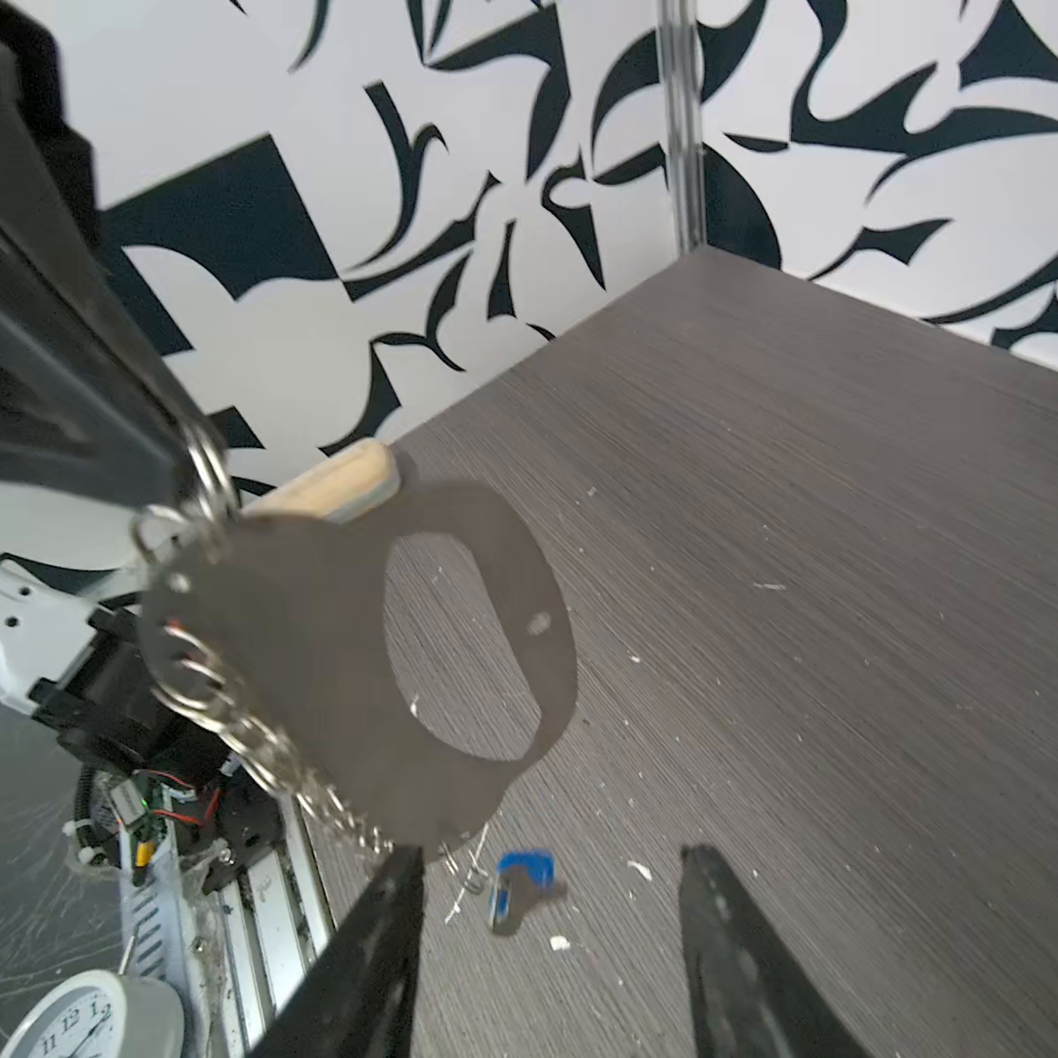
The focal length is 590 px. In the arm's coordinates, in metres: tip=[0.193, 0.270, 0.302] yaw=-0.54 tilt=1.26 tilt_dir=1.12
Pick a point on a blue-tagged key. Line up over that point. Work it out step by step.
Blue-tagged key: at (525, 871)
Spot straight below the gripper: below the image
Gap right in the image ≈ -0.093 m
Gap up in the image ≈ 0.090 m
Image right, in the arm's axes = (cos(yaw), sin(yaw)) = (cos(-0.54), sin(-0.54)) = (0.858, -0.514)
Image up, in the arm's axes = (-sin(yaw), cos(yaw)) = (0.514, 0.858)
Move = gap right × image right + gap up × image up = -0.093 × (0.858, -0.514) + 0.090 × (0.514, 0.858) = (-0.034, 0.125) m
New position = tip + move = (0.193, 0.270) + (-0.034, 0.125) = (0.159, 0.395) m
Length of the move = √((-0.034)² + 0.125²) = 0.130 m
Lined up already (within 0.02 m)? 0.130 ≥ 0.02, so no
